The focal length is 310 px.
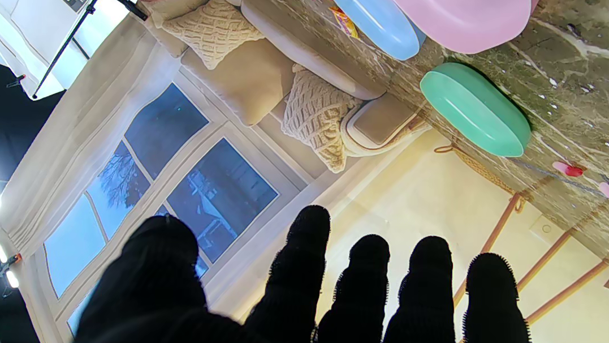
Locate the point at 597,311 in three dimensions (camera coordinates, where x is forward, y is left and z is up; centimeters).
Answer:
(43.0, -45.0, -21.4)

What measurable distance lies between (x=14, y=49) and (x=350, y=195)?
187.0 centimetres

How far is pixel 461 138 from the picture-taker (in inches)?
19.16

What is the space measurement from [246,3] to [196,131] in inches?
13.27

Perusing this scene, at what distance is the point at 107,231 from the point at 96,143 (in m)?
0.278

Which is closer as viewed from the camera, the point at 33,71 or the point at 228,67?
the point at 228,67

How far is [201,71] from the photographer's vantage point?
873 mm

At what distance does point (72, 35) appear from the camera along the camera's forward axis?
1.418 metres

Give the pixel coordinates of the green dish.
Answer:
[474,109]

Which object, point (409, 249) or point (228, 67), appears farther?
point (228, 67)

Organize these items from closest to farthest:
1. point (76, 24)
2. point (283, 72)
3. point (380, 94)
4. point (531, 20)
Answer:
point (531, 20), point (380, 94), point (283, 72), point (76, 24)

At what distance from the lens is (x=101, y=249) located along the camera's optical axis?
2.662 ft

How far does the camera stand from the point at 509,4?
0.564ft

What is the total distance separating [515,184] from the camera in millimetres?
478

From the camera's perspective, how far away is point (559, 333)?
0.433 m

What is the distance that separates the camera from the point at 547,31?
181mm

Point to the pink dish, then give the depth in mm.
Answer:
[466,7], 210 mm

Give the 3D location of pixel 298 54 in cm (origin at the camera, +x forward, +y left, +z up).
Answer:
(73.0, 1.1, 26.8)

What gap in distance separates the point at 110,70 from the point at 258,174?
66.2cm
